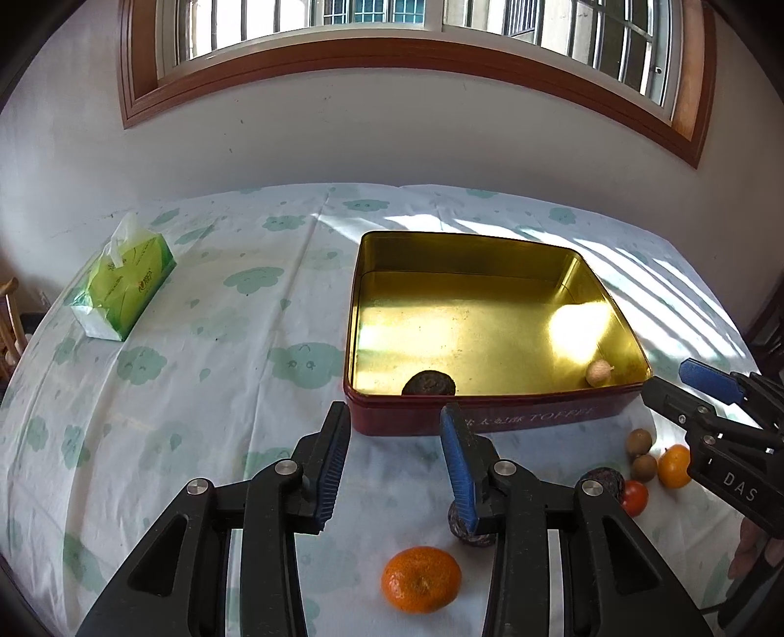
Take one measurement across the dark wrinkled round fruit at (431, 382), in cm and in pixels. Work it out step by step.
Actual size ~ 3.2 cm
Edge pixels: (406, 382), (453, 382)
Size in pixels = 453 - 406 = 47 px
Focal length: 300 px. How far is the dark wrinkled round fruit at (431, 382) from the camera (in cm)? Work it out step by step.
Depth = focal length * actual size / size in pixels = 300 * 3.2 / 47 = 20.4 cm
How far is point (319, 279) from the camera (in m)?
0.303
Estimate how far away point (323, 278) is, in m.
0.303
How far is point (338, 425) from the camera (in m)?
0.098
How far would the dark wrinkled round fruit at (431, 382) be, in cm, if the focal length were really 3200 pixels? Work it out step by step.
Depth = focal length * actual size / size in pixels = 3200 * 3.2 / 47 = 217.9 cm
